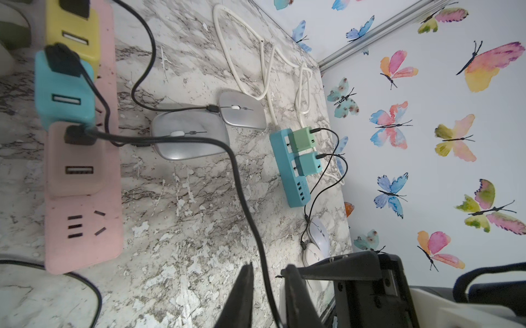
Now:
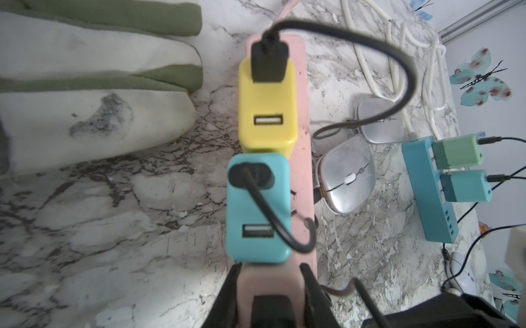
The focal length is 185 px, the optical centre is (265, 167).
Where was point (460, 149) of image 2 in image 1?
[301, 136]
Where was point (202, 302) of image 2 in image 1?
[14, 222]
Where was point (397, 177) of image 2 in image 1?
[262, 157]
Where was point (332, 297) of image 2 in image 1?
[178, 235]
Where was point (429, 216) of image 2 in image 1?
[288, 187]
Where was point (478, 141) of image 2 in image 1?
[310, 131]
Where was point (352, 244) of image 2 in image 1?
[207, 199]
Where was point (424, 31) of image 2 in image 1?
[302, 57]
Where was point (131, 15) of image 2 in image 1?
out of view
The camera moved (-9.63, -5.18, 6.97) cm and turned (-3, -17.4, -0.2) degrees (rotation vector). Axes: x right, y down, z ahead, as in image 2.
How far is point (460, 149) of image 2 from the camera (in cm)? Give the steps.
In image 1: (301, 136)
Lens distortion: small
With the camera's turn undone = (301, 136) rotated by (3, 17.4, 0.2) degrees = (366, 122)
Disparity in x = 366 - 460 = -94 px
Pixels from centre = 366 - 265 = 101 px
Depth = (focal length * move right - pixels from centre * move ahead) / disparity = (185 * (-9.63) - 101 * 6.97) / (-94) = (-1781.55 - 703.97) / (-94) = -2485.52 / (-94) = 26.4 cm
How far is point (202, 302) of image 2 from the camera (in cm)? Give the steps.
In image 1: (14, 222)
Lens distortion: small, but non-square pixels can throw off triangulation
Depth by eye: about 11.7 cm
